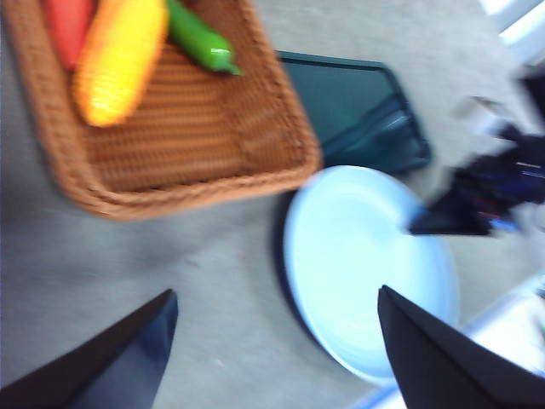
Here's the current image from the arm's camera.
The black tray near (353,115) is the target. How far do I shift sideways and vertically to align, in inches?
You'd go 4 inches to the right and 0 inches up.
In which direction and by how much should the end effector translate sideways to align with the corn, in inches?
Estimate: 4 inches to the left.
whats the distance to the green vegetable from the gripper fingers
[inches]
Around 11 inches, I'd say.
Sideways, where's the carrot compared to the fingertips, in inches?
My estimate is 6 inches to the left.
